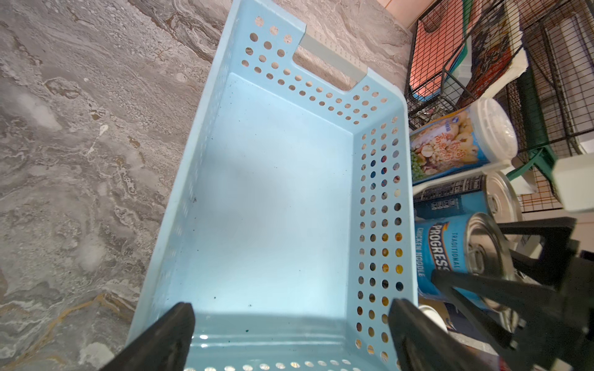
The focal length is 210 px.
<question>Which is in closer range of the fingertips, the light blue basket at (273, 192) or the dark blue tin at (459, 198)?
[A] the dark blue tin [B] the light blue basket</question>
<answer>B</answer>
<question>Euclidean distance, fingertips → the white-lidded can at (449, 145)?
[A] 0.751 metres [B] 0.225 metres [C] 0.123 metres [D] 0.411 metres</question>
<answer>B</answer>
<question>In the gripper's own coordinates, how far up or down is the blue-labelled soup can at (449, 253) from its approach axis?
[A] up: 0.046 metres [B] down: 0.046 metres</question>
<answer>B</answer>
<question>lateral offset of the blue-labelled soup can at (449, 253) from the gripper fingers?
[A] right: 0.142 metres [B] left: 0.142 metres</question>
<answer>A</answer>
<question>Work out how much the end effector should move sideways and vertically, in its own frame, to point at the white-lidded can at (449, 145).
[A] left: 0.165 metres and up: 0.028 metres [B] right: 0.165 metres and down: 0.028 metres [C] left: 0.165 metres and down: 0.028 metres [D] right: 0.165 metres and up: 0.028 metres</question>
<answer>D</answer>
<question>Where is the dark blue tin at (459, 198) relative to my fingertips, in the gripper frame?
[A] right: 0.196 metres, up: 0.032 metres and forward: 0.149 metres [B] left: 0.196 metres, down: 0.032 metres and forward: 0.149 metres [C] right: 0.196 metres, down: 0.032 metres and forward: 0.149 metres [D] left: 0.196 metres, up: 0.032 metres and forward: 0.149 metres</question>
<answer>C</answer>
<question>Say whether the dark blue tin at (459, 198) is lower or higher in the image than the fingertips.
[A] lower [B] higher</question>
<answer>B</answer>
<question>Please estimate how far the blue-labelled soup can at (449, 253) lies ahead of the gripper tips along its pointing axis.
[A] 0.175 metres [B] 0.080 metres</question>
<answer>B</answer>
